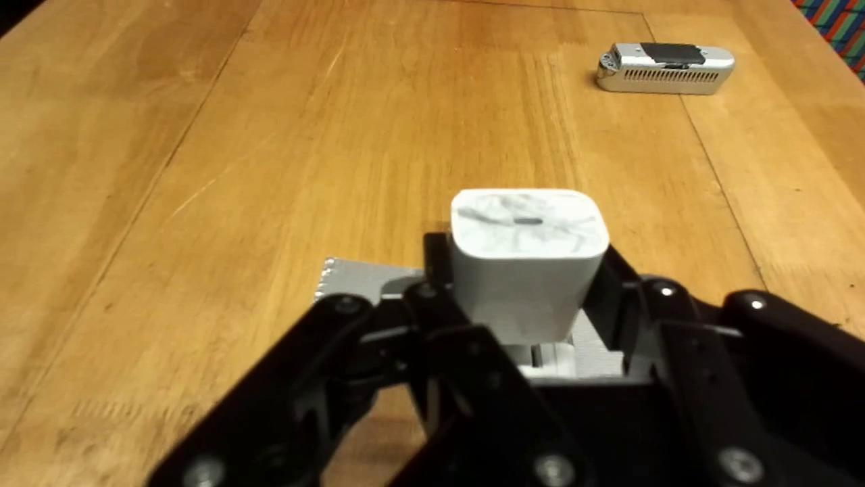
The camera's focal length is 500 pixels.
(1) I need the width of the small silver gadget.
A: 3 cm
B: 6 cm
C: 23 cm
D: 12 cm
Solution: A
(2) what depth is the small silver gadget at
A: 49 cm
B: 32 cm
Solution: B
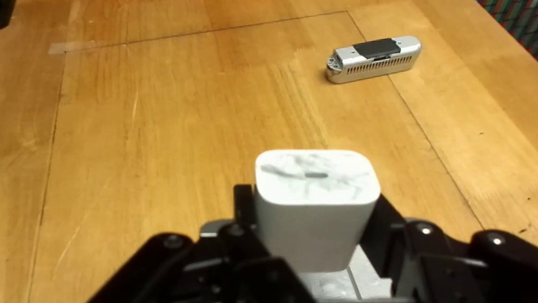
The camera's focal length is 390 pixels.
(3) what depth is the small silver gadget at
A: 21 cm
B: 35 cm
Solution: B
